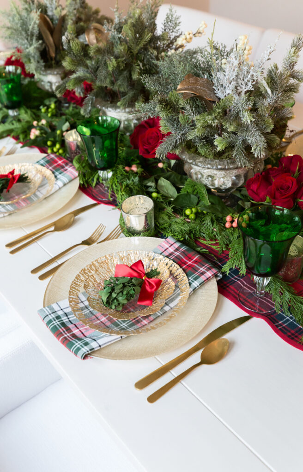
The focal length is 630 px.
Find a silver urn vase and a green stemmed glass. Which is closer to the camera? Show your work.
Silver urn vase: pixel (218, 172), depth ~ 128.1 cm
Green stemmed glass: pixel (265, 249), depth ~ 105.8 cm
Compare the depths: 105.8 < 128.1
Closer to the camera: green stemmed glass
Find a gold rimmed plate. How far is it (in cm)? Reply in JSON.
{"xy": [140, 315], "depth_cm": 111.8}
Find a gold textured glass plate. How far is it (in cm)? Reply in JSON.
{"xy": [151, 338], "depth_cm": 109.7}
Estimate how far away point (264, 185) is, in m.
1.182
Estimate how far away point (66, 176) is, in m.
1.530
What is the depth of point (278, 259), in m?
1.075
